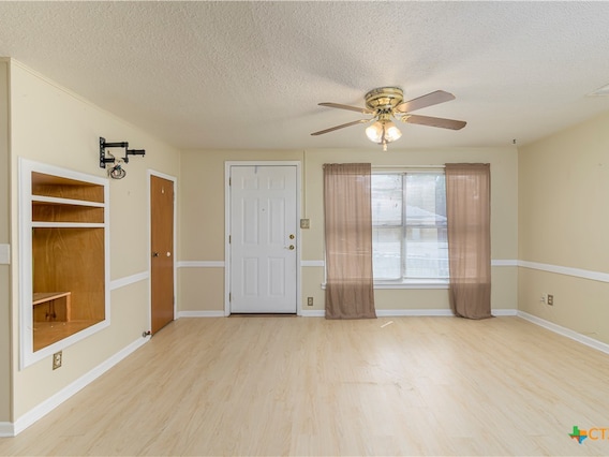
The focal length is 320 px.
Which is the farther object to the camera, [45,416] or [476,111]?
[476,111]

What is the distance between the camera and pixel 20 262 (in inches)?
81.1

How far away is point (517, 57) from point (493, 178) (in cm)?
272

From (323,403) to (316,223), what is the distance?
250 centimetres

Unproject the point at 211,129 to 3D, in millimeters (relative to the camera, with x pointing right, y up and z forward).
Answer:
(-983, 1059, 3418)

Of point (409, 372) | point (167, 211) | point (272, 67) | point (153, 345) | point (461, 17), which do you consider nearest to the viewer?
point (461, 17)

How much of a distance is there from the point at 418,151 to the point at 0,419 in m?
4.70

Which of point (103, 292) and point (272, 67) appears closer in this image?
point (272, 67)

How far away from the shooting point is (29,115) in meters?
2.15

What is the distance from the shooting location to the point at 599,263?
3.00 meters

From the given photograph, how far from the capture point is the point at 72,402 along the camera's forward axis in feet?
7.70

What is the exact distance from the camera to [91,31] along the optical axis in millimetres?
1707

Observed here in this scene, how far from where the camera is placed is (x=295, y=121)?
3.13 m

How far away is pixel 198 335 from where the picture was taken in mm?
3681

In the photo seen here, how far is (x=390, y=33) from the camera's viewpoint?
5.49ft

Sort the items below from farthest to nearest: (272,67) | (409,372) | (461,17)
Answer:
(409,372) → (272,67) → (461,17)

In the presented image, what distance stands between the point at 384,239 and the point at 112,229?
3.20 metres

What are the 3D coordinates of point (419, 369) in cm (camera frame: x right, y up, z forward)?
(101, -123, 272)

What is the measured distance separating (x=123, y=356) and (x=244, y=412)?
163 centimetres

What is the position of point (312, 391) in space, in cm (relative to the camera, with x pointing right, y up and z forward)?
(7, -124, 241)

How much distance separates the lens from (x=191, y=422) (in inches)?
81.4

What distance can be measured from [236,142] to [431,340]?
10.6ft
